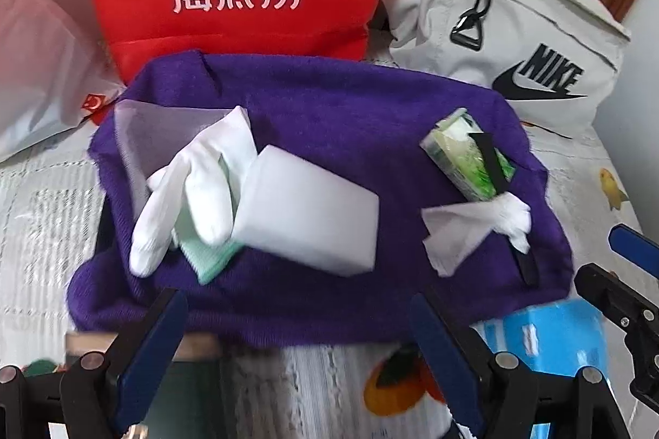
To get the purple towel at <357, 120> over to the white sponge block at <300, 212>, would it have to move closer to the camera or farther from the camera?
closer

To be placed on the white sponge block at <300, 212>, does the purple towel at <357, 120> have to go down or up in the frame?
down

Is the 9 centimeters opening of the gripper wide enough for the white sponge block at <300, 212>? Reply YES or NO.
YES

